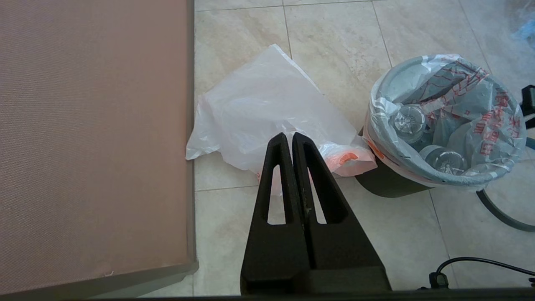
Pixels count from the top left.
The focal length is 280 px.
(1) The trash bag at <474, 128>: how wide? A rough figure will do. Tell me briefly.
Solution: Around 25 cm, I'd say.
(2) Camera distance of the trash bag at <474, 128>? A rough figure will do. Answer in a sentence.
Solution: It's 49 cm away.
